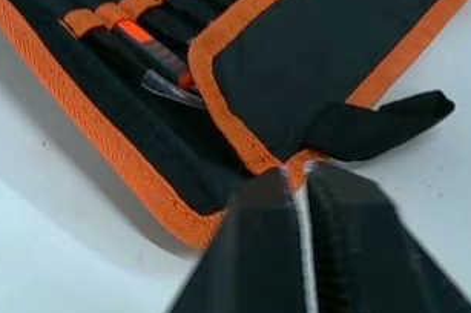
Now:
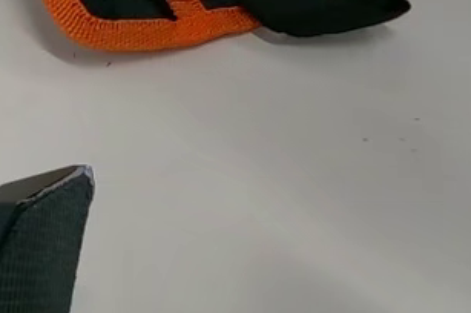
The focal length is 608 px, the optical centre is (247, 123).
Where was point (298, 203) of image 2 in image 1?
hidden
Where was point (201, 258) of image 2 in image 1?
hidden
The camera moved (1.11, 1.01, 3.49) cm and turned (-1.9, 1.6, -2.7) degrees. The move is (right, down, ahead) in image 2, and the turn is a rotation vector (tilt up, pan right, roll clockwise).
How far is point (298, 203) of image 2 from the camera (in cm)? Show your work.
In image 1: hidden, so can't triangulate
Depth ≈ 16.3 cm
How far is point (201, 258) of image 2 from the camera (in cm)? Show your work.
In image 1: hidden, so can't triangulate
Depth ≈ 14.9 cm
